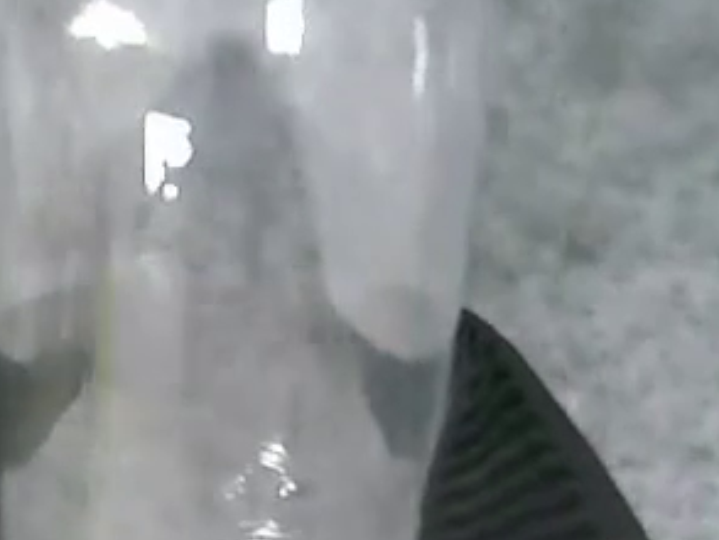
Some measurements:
> Depth to the spot at (690, 467), please.
Roughly 13.4 cm.
> How far off is the spot at (506, 310) from whoever took this picture?
Roughly 12.1 cm.
> Tell me the distance from the viewpoint to the spot at (676, 516).
Roughly 13.7 cm.
> Which is more close to camera, the spot at (597, 403) or the spot at (531, 524)?
The spot at (531, 524).
> Depth reading at the spot at (538, 317)?
Roughly 12.2 cm.
> What's the z-distance of the spot at (558, 258) from the camera?
Roughly 12.0 cm.
